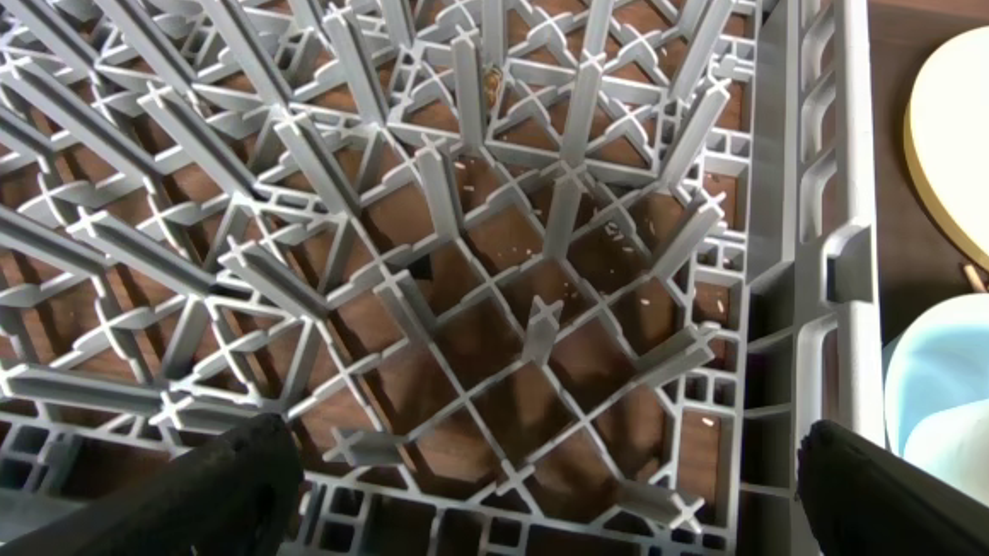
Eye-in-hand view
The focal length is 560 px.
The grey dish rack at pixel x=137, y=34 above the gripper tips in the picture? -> Yes.
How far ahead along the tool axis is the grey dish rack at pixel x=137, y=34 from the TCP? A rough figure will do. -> Around 8 inches.
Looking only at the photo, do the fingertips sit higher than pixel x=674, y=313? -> No.
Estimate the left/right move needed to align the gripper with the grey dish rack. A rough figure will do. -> Left by 8 inches.
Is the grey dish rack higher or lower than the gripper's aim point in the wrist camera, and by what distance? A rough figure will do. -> Up by 2 inches.
